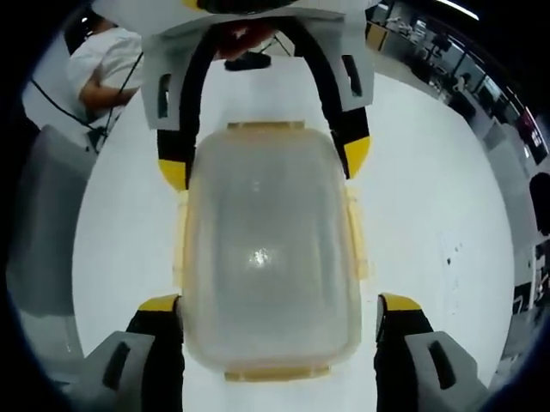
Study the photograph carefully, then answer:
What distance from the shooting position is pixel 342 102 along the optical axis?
8.1 centimetres

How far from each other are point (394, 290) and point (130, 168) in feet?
1.26

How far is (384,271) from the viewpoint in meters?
0.17

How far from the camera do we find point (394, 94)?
12.30 inches

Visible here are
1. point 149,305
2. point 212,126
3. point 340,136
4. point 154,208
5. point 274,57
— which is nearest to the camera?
point 149,305

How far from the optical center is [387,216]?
0.630ft

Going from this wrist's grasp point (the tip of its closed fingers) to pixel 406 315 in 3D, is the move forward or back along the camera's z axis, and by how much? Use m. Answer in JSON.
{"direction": "back", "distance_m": 0.064}

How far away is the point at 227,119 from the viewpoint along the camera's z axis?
23.1cm

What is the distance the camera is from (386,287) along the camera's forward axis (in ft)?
0.53

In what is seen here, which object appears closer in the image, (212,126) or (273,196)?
(273,196)

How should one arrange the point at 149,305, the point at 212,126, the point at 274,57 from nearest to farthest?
the point at 149,305 → the point at 212,126 → the point at 274,57

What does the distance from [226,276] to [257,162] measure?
96mm

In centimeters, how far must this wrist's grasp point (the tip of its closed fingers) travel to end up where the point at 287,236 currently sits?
3.8

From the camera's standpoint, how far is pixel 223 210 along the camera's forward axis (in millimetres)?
140

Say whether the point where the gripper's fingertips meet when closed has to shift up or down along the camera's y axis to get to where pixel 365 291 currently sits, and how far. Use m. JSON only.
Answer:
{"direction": "down", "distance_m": 0.028}

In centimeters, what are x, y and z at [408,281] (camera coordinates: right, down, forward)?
(15.7, 8.4, 16.5)

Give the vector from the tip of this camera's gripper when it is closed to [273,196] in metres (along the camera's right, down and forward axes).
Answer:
(-0.014, -0.067, 0.020)

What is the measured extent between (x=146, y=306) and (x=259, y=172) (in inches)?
5.10

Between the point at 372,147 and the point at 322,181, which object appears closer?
the point at 322,181

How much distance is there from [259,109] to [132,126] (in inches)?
9.50

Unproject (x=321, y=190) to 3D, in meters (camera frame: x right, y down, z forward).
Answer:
(0.037, -0.018, 0.148)

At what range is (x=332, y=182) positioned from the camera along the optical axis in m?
0.15

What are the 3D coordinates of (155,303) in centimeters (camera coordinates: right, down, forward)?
(-6.8, 5.1, 7.4)

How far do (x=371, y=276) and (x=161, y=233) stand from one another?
23.2cm

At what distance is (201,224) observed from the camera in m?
0.13

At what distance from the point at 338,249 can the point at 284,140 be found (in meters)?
0.10
